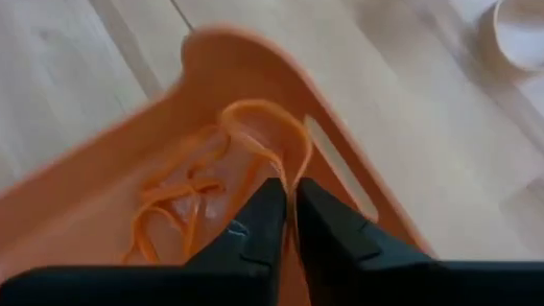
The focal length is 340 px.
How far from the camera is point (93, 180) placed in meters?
0.174

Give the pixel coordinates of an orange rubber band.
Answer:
(266,126)

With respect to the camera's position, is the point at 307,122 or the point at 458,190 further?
the point at 458,190

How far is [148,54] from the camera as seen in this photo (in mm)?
203

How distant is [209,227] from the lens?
178 millimetres

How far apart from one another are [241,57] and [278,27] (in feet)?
0.291

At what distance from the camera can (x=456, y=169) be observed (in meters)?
0.194

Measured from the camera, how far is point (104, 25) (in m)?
0.206

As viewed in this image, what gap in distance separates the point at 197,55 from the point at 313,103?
49 mm

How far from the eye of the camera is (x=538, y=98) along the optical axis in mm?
200

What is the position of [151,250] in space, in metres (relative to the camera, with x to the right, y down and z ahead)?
(-0.063, 0.051, 0.178)

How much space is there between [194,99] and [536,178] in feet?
0.630

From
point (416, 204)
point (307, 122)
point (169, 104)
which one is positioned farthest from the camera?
point (416, 204)

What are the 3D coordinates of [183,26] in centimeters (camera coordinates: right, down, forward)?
(-5.5, -7.9, 20.6)

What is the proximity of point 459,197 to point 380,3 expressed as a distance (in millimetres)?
125

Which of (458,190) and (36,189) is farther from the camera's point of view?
(458,190)

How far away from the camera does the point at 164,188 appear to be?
18.1cm

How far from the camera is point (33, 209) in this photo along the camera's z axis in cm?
16.4
